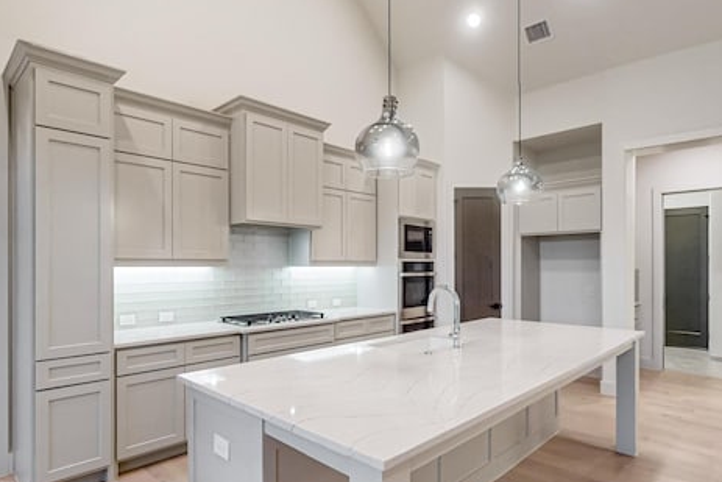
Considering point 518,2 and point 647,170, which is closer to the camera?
point 518,2

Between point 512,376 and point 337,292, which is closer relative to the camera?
point 512,376

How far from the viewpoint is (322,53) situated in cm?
505

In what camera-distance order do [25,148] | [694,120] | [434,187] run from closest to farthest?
[25,148] < [694,120] < [434,187]

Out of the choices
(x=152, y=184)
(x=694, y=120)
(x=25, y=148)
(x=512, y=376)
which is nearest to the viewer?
(x=512, y=376)

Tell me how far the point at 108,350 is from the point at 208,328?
30.9 inches

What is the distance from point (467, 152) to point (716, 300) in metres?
3.72

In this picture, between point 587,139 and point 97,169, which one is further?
point 587,139

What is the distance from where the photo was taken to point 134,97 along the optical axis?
320cm

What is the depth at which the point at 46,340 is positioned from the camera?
255 centimetres

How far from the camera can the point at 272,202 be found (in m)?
3.83

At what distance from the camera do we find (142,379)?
9.64 feet

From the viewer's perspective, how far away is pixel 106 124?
9.31ft

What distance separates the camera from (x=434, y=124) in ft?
17.8

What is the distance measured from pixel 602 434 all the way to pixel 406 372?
2529 millimetres

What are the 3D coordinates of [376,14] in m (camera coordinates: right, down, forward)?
(0.18, -2.64, 5.50)

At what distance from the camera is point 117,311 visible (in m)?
3.37

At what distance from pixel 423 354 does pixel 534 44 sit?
13.0 feet

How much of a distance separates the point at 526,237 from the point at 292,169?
11.3ft

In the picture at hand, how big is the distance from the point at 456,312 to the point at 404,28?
3.89 metres

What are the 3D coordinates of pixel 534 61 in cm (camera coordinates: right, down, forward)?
(190, -196, 516)

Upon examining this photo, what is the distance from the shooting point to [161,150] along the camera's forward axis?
3.34 meters

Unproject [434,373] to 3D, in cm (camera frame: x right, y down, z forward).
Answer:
(33, 61, 205)
